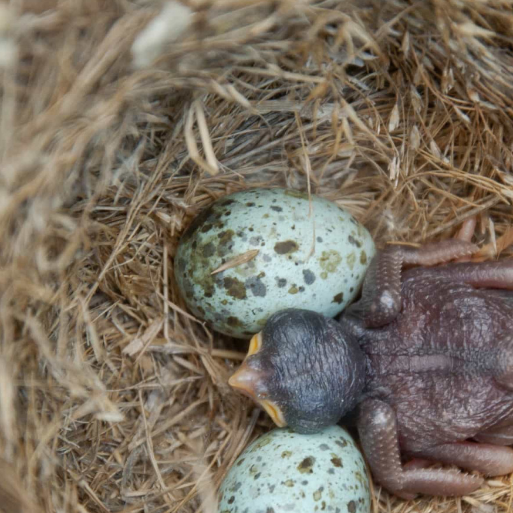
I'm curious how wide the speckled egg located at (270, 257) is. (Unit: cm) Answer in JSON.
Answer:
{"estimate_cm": 1.4}
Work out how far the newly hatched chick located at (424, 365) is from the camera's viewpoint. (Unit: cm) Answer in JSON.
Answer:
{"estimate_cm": 11.0}
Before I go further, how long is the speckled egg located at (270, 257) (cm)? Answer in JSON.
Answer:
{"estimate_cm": 2.2}
